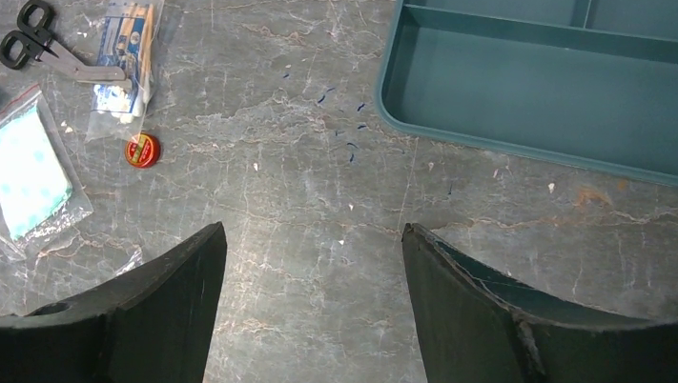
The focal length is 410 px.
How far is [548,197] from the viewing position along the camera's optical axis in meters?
0.256

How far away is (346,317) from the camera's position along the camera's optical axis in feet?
0.882

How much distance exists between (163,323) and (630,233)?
26.2 cm

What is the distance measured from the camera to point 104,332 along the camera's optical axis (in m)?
0.063

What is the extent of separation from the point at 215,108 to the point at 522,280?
23.4 cm

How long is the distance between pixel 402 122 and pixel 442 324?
186 mm

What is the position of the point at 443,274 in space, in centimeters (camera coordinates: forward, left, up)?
(10.3, -2.5, -2.0)

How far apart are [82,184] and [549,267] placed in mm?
334

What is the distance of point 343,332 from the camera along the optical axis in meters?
0.268

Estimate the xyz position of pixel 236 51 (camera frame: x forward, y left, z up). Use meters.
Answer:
(0.297, 0.075, 0.102)

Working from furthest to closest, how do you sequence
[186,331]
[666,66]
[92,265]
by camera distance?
[92,265]
[666,66]
[186,331]

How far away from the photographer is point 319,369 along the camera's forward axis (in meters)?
0.269

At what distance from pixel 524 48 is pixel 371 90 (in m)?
0.100

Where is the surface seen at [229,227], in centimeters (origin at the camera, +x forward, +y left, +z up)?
(28.6, 7.7, -2.5)

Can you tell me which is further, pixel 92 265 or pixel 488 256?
pixel 92 265

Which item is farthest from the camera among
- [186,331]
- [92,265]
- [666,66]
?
[92,265]

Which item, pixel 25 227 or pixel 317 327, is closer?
pixel 317 327

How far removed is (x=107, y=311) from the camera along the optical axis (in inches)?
2.77

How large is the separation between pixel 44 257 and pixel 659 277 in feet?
1.369

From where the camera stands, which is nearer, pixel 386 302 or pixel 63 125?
pixel 386 302

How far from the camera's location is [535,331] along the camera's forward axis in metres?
0.061

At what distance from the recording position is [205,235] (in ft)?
0.410

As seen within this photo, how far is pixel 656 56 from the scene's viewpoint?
0.816 feet
